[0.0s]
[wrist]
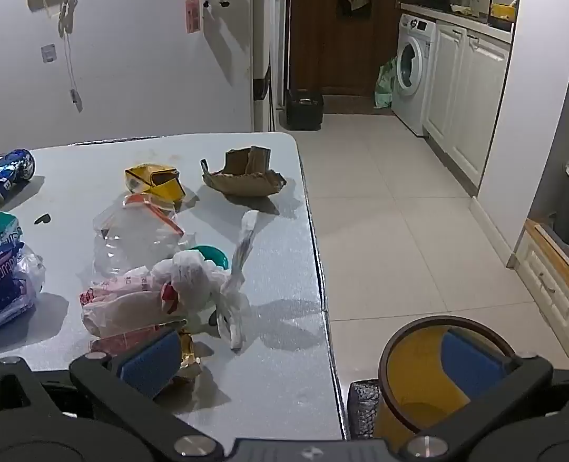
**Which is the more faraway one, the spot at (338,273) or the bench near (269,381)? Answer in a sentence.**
My answer is the spot at (338,273).

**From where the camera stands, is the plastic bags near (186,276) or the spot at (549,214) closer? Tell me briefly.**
The plastic bags near (186,276), it seems.

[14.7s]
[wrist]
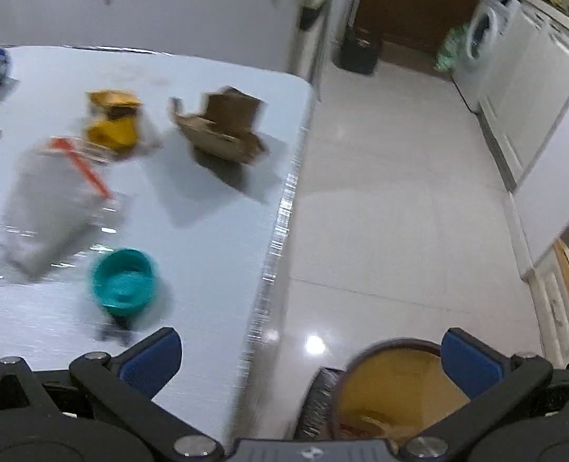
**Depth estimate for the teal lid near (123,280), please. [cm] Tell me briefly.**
About 27.0 centimetres from the camera.

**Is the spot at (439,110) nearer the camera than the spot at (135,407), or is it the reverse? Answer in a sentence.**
It's the spot at (135,407).

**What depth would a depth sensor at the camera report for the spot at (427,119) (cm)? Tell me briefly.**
Maybe 207.9 centimetres.

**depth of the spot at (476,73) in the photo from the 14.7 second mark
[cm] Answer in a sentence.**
It's 221.7 centimetres away.

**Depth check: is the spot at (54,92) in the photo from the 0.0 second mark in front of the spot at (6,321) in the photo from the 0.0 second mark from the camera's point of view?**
Nope.

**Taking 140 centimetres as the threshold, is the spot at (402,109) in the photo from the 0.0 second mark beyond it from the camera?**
Yep.

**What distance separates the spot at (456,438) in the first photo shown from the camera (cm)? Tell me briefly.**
About 5.8 centimetres.

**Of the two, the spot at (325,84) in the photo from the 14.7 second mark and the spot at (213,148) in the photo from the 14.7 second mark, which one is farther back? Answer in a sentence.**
The spot at (325,84) in the photo from the 14.7 second mark sits farther back.

